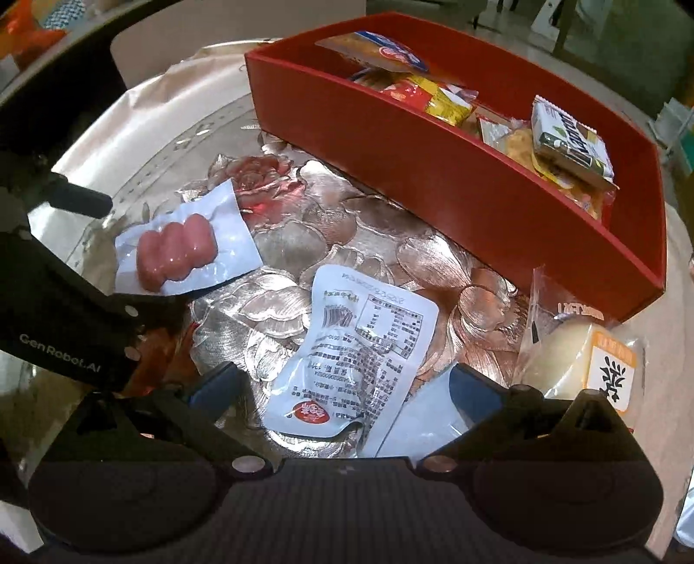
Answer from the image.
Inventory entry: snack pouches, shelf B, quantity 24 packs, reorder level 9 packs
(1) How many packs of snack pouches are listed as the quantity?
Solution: The listed quantity is 24 packs.
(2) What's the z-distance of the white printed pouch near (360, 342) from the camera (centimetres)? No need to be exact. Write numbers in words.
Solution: fifteen centimetres
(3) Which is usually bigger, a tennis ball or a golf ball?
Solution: A tennis ball is usually bigger than a golf ball.
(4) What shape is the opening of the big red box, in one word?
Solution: Rectangular
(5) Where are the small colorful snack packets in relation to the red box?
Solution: The small colorful snack packets are inside the red box.
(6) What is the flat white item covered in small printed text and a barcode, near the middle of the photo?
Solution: It is a sealed food packet, seen from its printed back.
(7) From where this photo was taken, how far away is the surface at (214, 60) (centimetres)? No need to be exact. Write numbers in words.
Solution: twenty-seven centimetres
